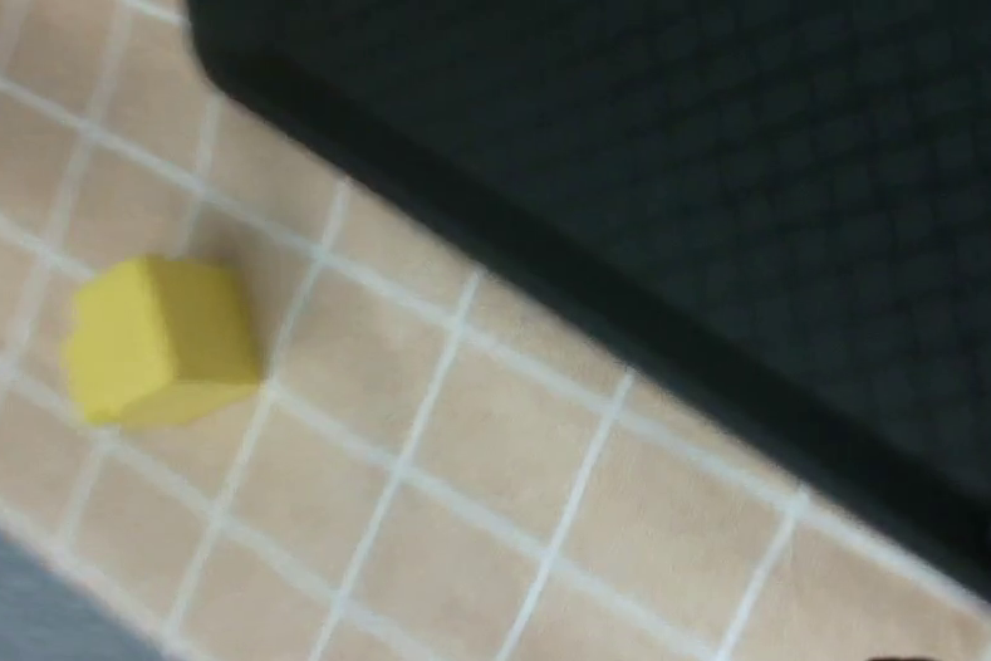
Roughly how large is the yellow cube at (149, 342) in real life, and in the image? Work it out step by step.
Actual span ≈ 5.0 cm
Edge pixels: (64, 360), (250, 322)
Span in pixels = sqrt((250 - 64)^2 + (360 - 322)^2) = 190 px
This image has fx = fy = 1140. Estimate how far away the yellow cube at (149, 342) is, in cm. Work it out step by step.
Depth = focal length * actual span / span in pixels = 1140 * 5.0 / 190 = 30.0 cm
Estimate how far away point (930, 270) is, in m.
0.24
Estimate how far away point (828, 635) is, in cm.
25.1
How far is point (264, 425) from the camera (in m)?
0.32
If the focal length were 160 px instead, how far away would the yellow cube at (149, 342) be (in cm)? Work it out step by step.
Depth = focal length * actual span / span in pixels = 160 * 5.0 / 190 = 4.2 cm
